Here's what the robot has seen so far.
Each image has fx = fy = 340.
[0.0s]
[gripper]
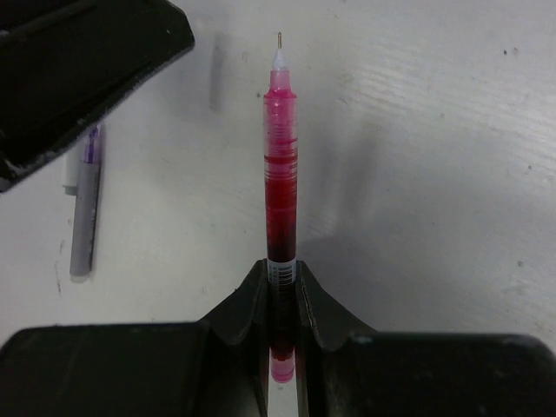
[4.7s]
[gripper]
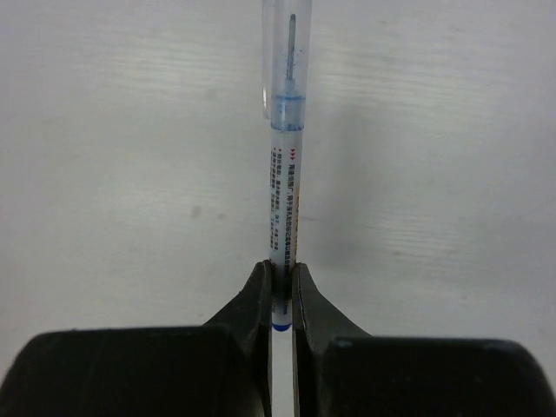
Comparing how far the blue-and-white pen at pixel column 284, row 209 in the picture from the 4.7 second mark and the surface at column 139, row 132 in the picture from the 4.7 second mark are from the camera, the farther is the surface at column 139, row 132 in the picture from the 4.7 second mark.
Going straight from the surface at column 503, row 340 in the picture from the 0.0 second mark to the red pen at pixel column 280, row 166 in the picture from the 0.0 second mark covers 0.075 m.
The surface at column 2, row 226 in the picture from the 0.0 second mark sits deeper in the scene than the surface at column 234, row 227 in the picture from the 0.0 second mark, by 0.105 m.
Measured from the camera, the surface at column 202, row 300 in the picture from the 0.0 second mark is 0.181 m away.
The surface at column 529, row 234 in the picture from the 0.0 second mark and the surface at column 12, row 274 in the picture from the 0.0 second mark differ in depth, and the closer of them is the surface at column 529, row 234 in the picture from the 0.0 second mark.
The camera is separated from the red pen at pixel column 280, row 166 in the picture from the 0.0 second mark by 0.100 m.
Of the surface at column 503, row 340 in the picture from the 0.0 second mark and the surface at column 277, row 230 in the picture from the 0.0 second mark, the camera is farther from the surface at column 277, row 230 in the picture from the 0.0 second mark.
